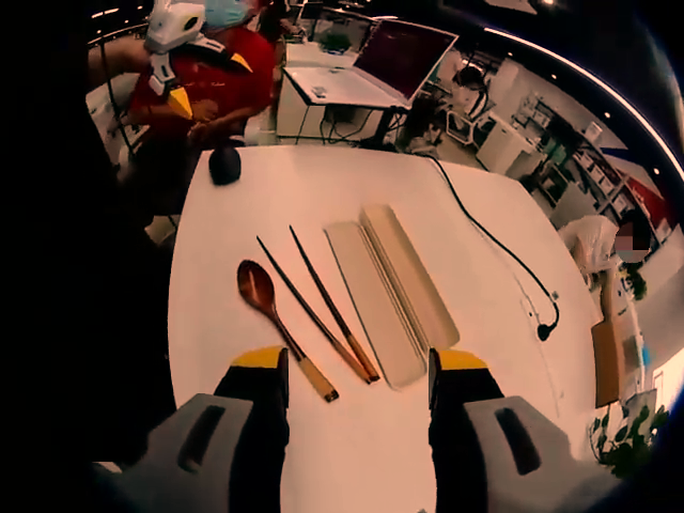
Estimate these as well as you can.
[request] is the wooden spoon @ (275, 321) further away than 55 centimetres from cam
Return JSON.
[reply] {"value": false}
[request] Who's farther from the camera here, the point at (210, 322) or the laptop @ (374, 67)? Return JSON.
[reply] {"value": "laptop @ (374, 67)"}
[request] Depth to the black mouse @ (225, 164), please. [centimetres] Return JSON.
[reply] {"value_cm": 32.3}
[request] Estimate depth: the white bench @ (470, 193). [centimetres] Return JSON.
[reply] {"value_cm": 54.4}
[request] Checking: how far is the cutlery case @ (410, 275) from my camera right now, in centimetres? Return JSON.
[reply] {"value_cm": 30.3}
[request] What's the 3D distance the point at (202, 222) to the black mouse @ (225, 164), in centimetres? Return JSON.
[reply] {"value_cm": 11.5}
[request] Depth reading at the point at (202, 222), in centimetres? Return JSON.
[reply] {"value_cm": 28.0}
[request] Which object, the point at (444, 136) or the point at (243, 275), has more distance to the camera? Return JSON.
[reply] {"value": "point at (444, 136)"}
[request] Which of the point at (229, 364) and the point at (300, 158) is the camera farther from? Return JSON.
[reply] {"value": "point at (300, 158)"}
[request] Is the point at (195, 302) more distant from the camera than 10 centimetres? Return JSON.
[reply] {"value": true}
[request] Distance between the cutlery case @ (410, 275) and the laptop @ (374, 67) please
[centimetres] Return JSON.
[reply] {"value_cm": 64.0}
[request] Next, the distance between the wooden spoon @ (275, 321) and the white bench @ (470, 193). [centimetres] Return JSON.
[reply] {"value_cm": 56.5}
